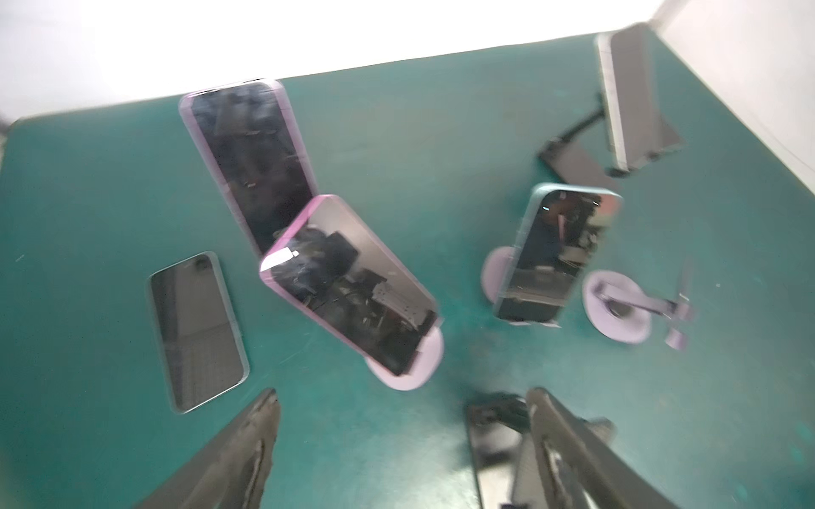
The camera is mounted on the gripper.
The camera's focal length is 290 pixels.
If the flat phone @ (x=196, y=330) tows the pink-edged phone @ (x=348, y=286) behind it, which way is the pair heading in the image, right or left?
left
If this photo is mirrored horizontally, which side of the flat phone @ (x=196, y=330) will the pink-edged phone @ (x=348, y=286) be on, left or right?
left
